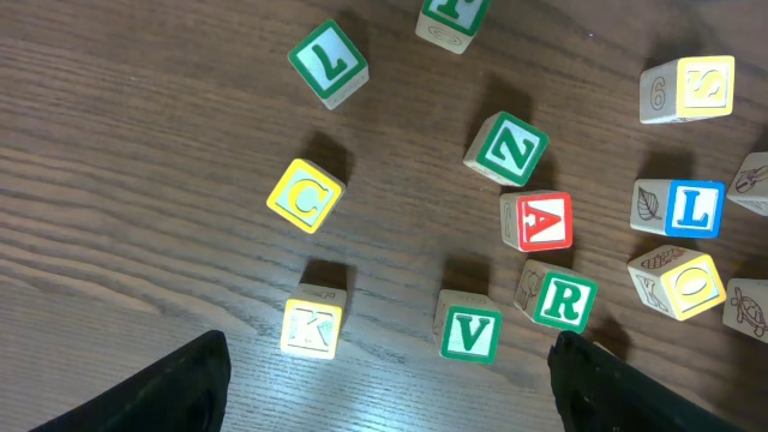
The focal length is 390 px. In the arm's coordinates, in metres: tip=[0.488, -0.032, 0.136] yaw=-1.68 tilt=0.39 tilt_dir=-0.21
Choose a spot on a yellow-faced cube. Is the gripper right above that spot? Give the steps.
Yellow-faced cube: pixel (307, 192)
Where the gripper would land: (374, 256)
Gap right in the picture ≈ -0.035 m
Gap up in the picture ≈ 0.038 m
Picture right, in the arm's axes = (cos(yaw), sin(yaw)) = (cos(-1.68), sin(-1.68)) = (-0.109, -0.994)
Picture up, in the arm's axes = (-sin(yaw), cos(yaw)) = (0.994, -0.109)
Move = gap right · picture right + gap up · picture up = -0.035 · (-0.109, -0.994) + 0.038 · (0.994, -0.109) = (0.042, 0.031) m
New position = tip + move = (0.488, -0.032) + (0.042, 0.031) = (0.530, -0.001) m
Distance to move = √(0.042² + 0.031²) = 0.052 m
Lined up (within 0.02 m)? 0.052 ≥ 0.02, so no
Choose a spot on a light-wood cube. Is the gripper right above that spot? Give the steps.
Light-wood cube: pixel (673, 274)
Where the gripper would land: (374, 256)
Gap right in the picture ≈ 0.162 m
Gap up in the picture ≈ -0.003 m
Picture right, in the arm's axes = (cos(yaw), sin(yaw)) = (cos(-1.68), sin(-1.68)) = (-0.109, -0.994)
Picture up, in the arm's axes = (-sin(yaw), cos(yaw)) = (0.994, -0.109)
Move = gap right · picture right + gap up · picture up = 0.162 · (-0.109, -0.994) + (-0.003) · (0.994, -0.109) = (-0.021, -0.161) m
New position = tip + move = (0.488, -0.032) + (-0.021, -0.161) = (0.467, -0.193) m
Distance to move = √((-0.021)² + (-0.161)²) = 0.162 m
Lined up (within 0.02 m)? 0.162 ≥ 0.02, so no
